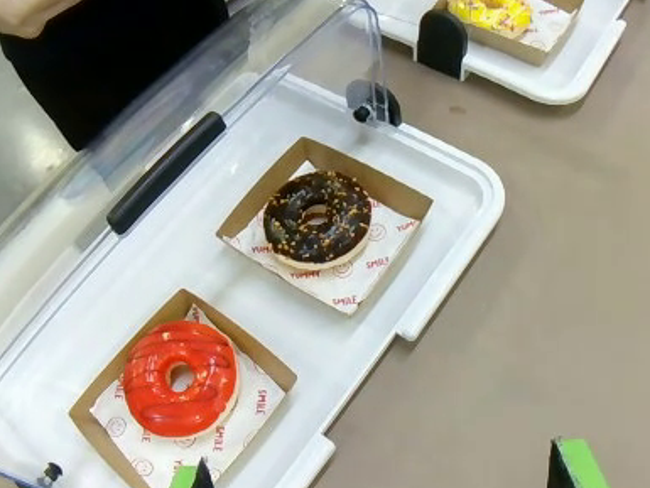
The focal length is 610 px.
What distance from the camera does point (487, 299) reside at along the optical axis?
49.9 cm

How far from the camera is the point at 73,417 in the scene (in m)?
0.451

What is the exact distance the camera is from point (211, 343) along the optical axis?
1.514 feet

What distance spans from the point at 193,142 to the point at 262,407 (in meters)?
0.219

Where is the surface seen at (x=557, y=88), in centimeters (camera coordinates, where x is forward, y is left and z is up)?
(58.3, -23.7, 16.2)

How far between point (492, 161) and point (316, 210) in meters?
0.181

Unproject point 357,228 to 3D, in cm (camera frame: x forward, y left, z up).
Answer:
(51.0, -2.7, 1.3)

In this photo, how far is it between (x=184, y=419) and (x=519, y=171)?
375 millimetres

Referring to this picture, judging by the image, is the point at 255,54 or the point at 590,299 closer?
the point at 255,54

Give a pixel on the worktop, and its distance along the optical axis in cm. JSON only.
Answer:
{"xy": [588, 287], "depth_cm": 49.4}

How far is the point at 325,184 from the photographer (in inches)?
21.15

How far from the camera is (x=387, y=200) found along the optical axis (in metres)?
0.543

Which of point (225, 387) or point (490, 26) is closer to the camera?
point (225, 387)

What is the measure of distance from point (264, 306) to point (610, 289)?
30.0 centimetres

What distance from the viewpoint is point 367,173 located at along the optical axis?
0.539 metres

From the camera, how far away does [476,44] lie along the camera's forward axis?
63.1 centimetres

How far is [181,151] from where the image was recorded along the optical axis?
352 mm

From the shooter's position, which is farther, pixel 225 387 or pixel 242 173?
pixel 242 173
